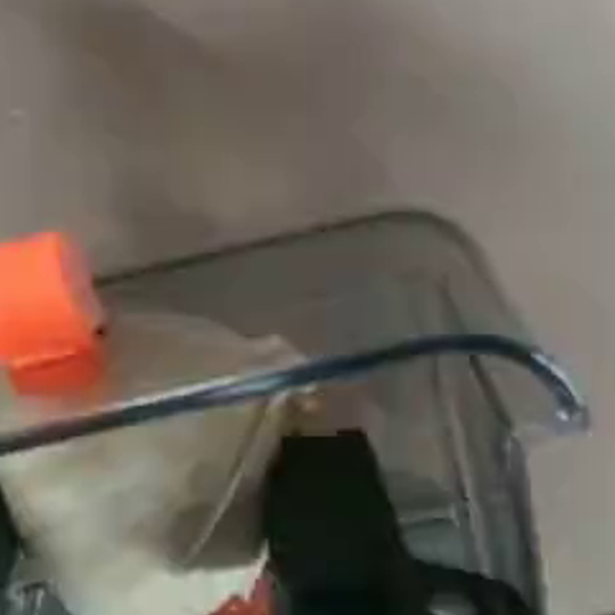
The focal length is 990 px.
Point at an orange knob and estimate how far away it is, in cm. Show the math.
Position in the image: (26, 297)
Endpoints: (7, 242), (61, 391)
Size in pixels = sqrt((61 - 7)^2 + (391 - 242)^2) = 158 px
Real size: about 2.2 cm
Depth = focal length * real size / size in pixels = 990 * 2.2 / 158 = 13.8 cm
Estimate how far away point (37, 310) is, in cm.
13.5
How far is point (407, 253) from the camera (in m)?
0.21
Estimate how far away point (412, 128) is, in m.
0.20
